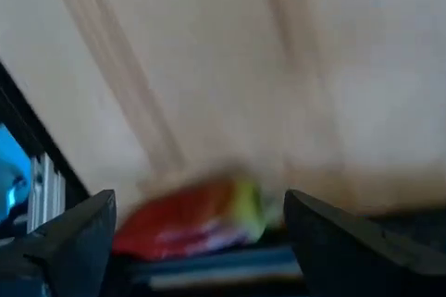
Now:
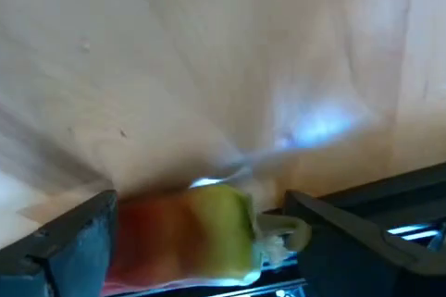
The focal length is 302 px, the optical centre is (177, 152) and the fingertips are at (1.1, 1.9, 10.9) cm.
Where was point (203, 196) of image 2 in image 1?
[237, 184]
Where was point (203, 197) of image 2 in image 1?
[237, 184]
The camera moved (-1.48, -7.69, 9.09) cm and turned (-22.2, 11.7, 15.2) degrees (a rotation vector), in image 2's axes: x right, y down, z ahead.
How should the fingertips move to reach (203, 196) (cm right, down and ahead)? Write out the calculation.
Same point in image 1: (237, 184)
Lens distortion: small
Without the rotation = (237, 184) rotated by (22.2, -11.7, -15.2) degrees = (166, 57)
Parallax in y = 57 - 196 = -139 px
Pixels from centre = 57 - 152 = -95 px
Depth = (focal length * move down - pixels from centre * move ahead) / parallax = (302 * (-7.69) - (-95) * 9.09) / (-139) = (-2322.38 - (-863.55)) / (-139) = -1458.83 / (-139) = 10.5 cm
Right of the camera = (x - centre x) * depth / focal length = (203 - 177) * 10.5 / 302 = 0.9 cm
Down from the camera = (y - centre y) * depth / focal length = (196 - 152) * 10.5 / 302 = 1.5 cm
From the fingertips = (right, down, depth) - fingertips = (0.9, 1.5, 10.5) - (1.1, 1.9, 10.9) = (-0.2, -0.4, -0.4) cm
If I closed now, would that point be between the fingertips? yes
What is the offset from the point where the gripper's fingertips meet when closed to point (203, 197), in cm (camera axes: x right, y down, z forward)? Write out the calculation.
Same point in image 1: (237, 184)
Lens distortion: small
Without the rotation = (237, 184) rotated by (22.2, -11.7, -15.2) degrees = (166, 57)
Parallax in y = 57 - 197 = -140 px
Pixels from centre = 57 - 152 = -95 px
Depth = (focal length * move down - pixels from centre * move ahead) / parallax = (302 * (-7.69) - (-95) * 9.09) / (-140) = (-2322.38 - (-863.55)) / (-140) = -1458.83 / (-140) = 10.4 cm
Right of the camera = (x - centre x) * depth / focal length = (203 - 177) * 10.4 / 302 = 0.9 cm
Down from the camera = (y - centre y) * depth / focal length = (197 - 152) * 10.4 / 302 = 1.5 cm
From the fingertips = (right, down, depth) - fingertips = (0.9, 1.5, 10.4) - (1.1, 1.9, 10.9) = (-0.2, -0.4, -0.5) cm
If I closed now, would that point be between the fingertips? yes
